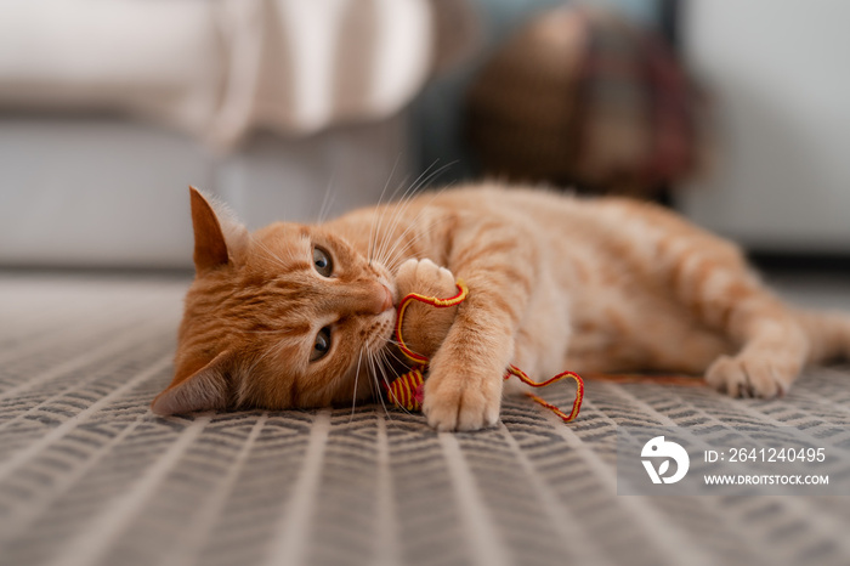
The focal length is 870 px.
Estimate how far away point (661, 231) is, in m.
0.632
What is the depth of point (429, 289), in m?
0.437
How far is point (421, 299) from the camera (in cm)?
42.7
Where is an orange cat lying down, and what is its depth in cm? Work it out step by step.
Location: (506, 317)
Endpoints: (186, 307), (846, 322)
Apparent size = √((846 - 186)² + (322 - 307)²) = 660 px
True size ≈ 36.0 cm
Distance = focal length · true size / apparent size = 870 · 36.0 / 660 = 47.5 cm
